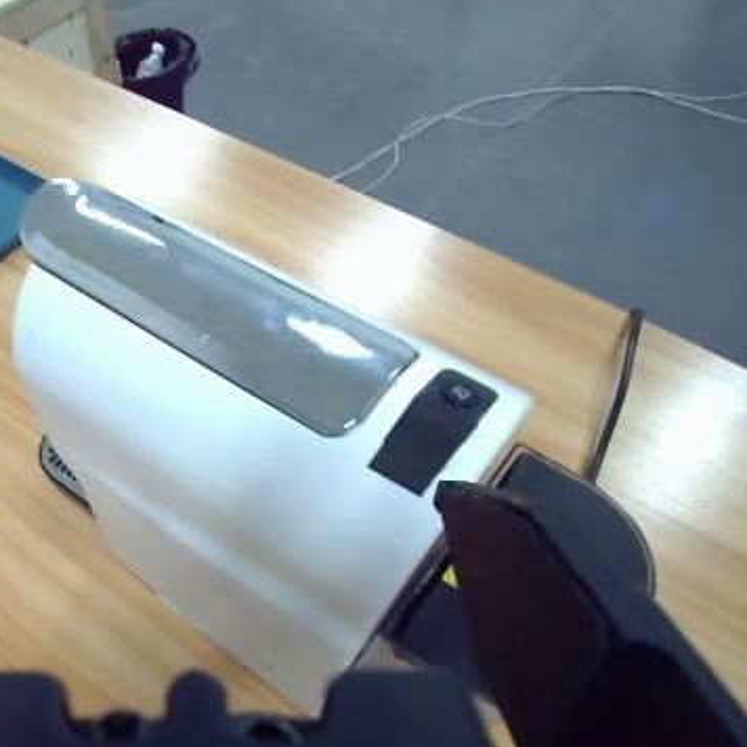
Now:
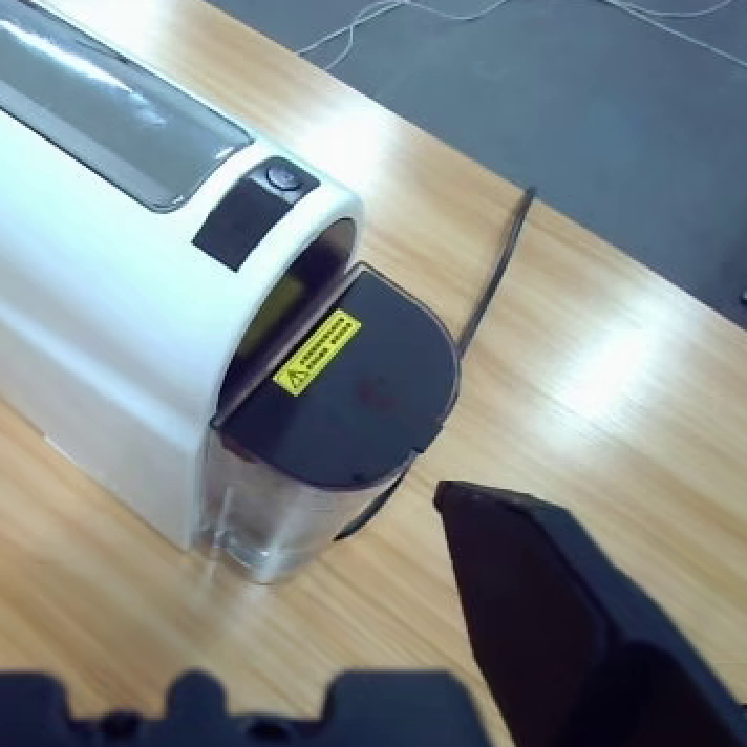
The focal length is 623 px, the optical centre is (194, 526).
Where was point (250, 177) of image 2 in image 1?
[425, 395]
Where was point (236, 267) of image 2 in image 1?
[420, 491]
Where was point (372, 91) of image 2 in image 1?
[422, 201]
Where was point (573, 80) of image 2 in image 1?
[624, 172]
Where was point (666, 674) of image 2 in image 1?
on the gripper
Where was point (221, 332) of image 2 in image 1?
[404, 556]
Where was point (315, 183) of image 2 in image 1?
[494, 396]
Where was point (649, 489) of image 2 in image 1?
out of view
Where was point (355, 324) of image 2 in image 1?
hidden
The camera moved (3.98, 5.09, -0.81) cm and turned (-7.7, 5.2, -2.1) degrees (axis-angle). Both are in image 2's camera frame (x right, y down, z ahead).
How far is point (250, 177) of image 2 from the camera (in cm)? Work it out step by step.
Match in image 1: (425, 395)
Lens distortion: small
Without the rotation = (425, 395) rotated by (7.7, -5.2, 2.1) degrees = (376, 318)
Shift in y = 318 − 177 = 141 px
Pixels from centre = 318 − 526 = -208 px
Depth = (focal length × move down − pixels from centre × move ahead) ÷ shift = (623 × 5.09 − (-208) × (-0.81)) ÷ 141 = (3171.07 − 168.48) ÷ 141 = 3002.59 ÷ 141 = 21.3 cm
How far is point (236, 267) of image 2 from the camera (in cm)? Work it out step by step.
Match in image 1: (420, 491)
Lens distortion: small
Without the rotation = (420, 491) rotated by (7.7, -5.2, 2.1) degrees = (363, 415)
Shift in y = 415 − 267 = 148 px
Pixels from centre = 415 − 526 = -111 px
Depth = (focal length × move down − pixels from centre × move ahead) ÷ shift = (623 × 5.09 − (-111) × (-0.81)) ÷ 148 = (3171.07 − 89.91) ÷ 148 = 3081.16 ÷ 148 = 20.8 cm
